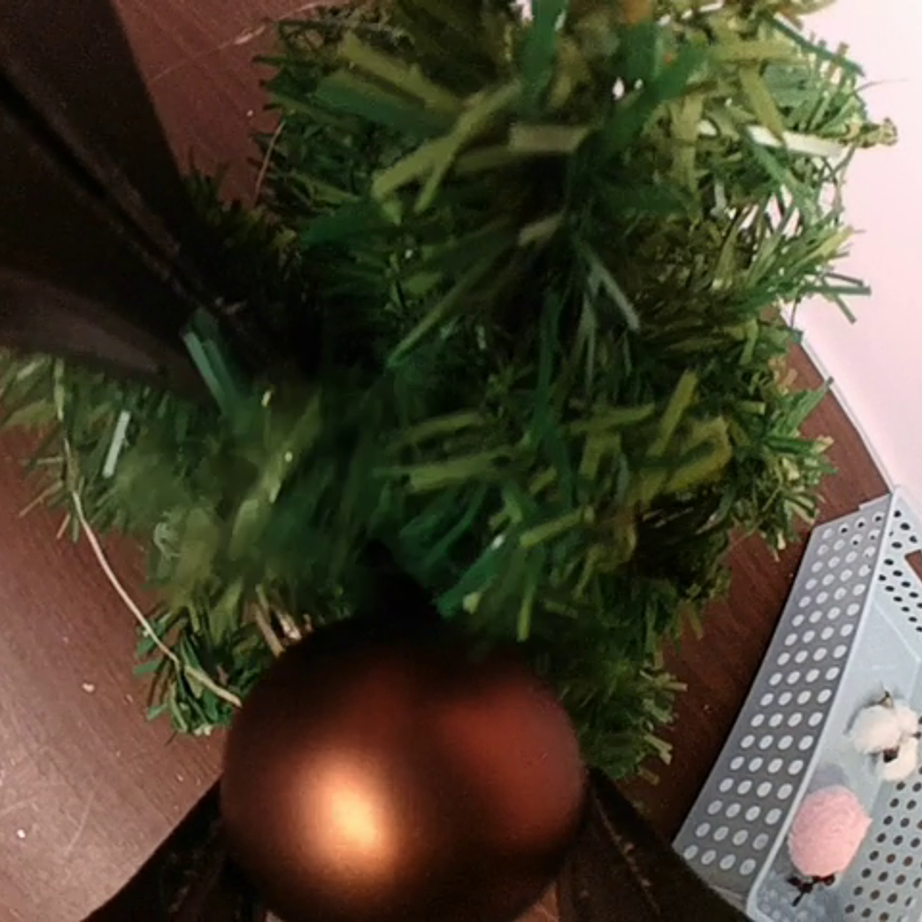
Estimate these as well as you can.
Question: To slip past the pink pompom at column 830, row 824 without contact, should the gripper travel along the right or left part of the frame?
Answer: left

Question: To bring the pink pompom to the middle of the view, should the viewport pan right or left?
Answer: right

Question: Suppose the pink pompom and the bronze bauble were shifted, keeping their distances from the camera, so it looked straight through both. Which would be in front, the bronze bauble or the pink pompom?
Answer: the bronze bauble

